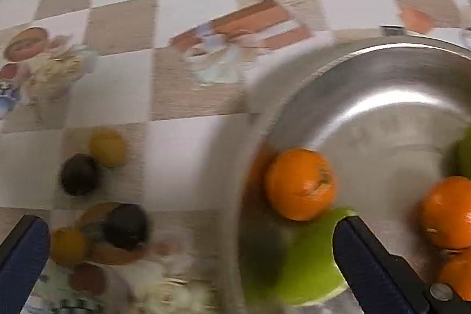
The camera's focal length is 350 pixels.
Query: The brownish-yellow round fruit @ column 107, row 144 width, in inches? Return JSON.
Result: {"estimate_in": 1}
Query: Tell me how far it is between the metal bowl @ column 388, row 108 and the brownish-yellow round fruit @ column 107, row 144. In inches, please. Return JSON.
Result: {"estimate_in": 7}
